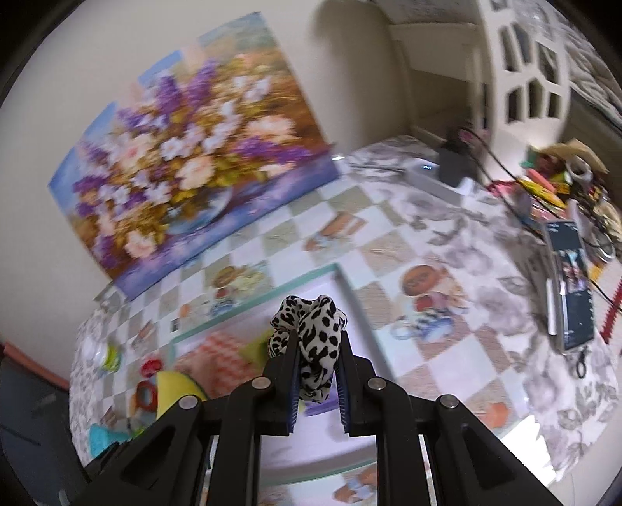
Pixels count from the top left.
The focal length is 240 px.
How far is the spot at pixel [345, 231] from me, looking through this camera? 36.1 cm
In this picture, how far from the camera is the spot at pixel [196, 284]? 41.4 cm
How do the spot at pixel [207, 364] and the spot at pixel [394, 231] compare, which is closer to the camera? The spot at pixel [207, 364]
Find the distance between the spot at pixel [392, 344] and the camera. 25.2 cm
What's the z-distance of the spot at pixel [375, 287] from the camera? 29.8 cm
